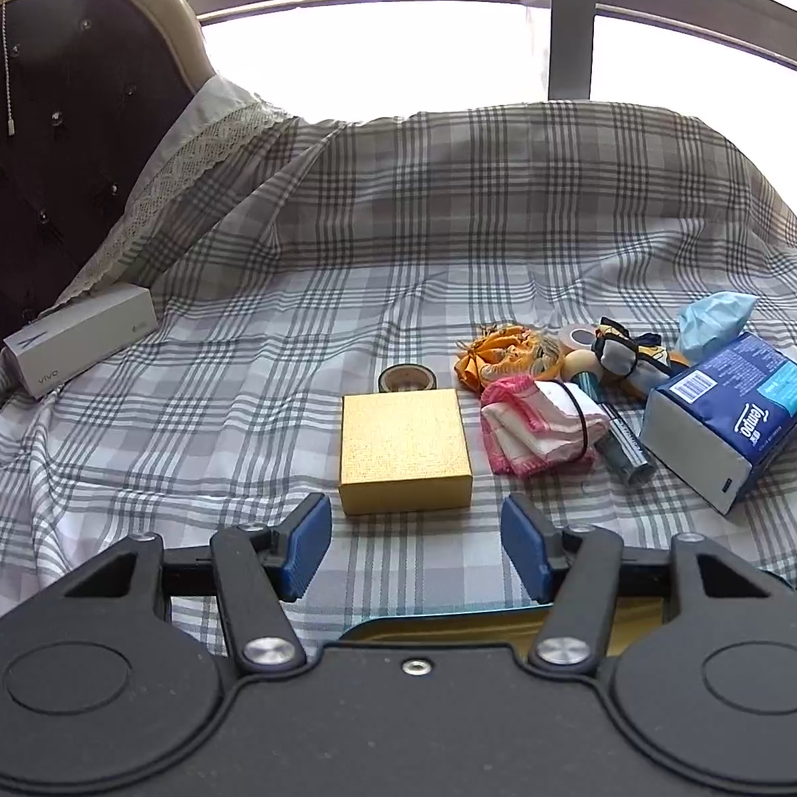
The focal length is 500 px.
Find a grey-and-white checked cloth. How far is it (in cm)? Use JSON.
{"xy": [323, 255], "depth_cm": 63.1}
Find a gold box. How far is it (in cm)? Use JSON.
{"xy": [405, 457], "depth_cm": 33.0}
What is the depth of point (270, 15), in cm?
62.8
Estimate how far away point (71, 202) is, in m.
0.50
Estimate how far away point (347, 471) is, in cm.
32.2
